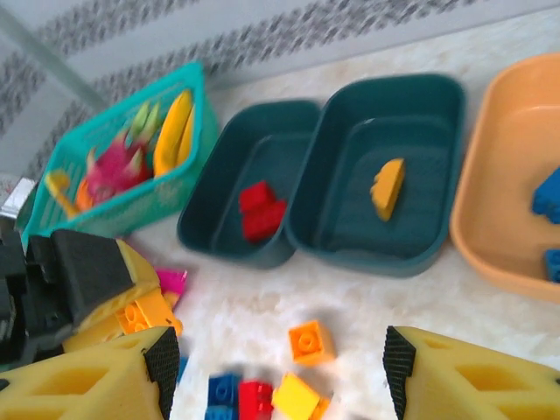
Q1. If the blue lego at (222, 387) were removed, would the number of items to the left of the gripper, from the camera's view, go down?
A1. yes

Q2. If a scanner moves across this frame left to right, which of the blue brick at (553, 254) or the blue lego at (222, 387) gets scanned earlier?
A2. the blue lego

